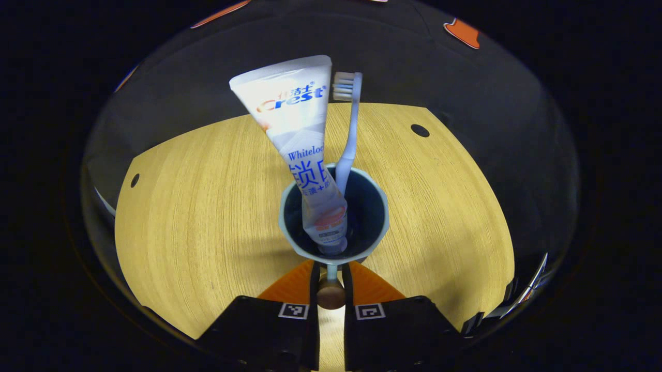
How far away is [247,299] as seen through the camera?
67 mm

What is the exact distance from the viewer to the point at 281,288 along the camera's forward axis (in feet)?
0.29

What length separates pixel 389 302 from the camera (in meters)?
0.07

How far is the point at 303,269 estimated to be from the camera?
0.383 ft

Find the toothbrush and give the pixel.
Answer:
[352, 131]

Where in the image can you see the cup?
(370, 216)

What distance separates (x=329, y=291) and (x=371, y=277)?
3.2 centimetres

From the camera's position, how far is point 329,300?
0.09 m

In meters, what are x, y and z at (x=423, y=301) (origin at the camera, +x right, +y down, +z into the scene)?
(0.052, 0.070, 0.060)

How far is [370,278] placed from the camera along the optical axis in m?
0.10

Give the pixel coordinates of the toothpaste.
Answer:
(300, 134)

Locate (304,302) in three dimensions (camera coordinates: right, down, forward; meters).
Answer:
(-0.014, 0.072, 0.072)

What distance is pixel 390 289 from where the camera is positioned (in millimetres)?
85

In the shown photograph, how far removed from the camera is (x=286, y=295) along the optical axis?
0.260ft
